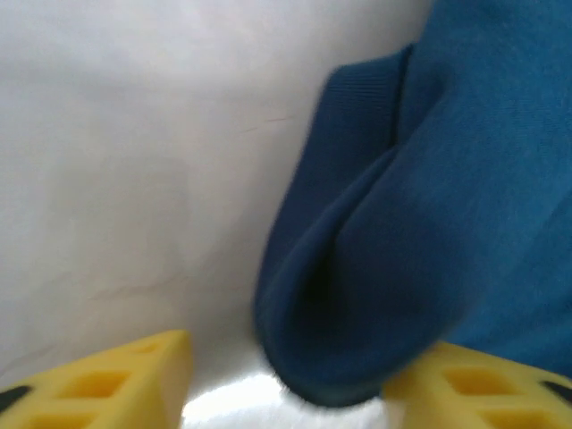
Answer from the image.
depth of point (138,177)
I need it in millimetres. 89 mm
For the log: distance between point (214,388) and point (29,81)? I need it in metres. 0.090 m
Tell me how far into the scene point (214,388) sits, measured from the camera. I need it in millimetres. 99 mm
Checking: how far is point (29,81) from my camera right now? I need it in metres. 0.079 m
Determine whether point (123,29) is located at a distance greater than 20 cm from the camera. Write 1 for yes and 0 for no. 0
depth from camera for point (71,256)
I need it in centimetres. 8.4 cm
